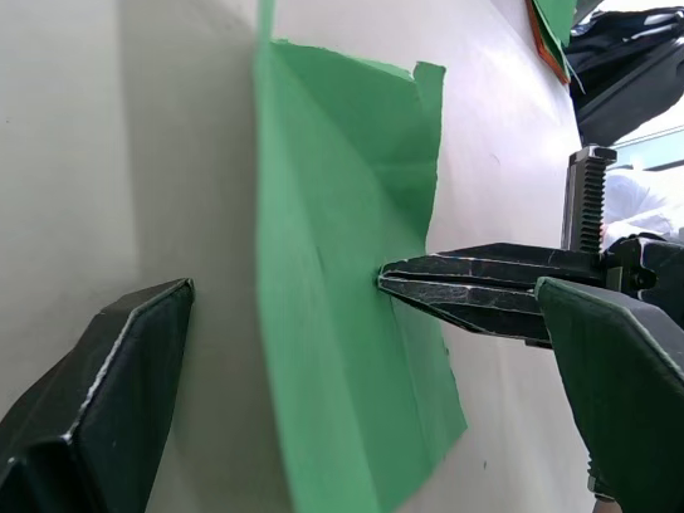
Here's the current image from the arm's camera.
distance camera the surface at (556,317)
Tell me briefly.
About 0.098 m from the camera.
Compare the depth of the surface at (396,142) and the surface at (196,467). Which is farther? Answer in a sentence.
The surface at (396,142) is the farther one.
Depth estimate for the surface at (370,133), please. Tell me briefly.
0.149 m, roughly.
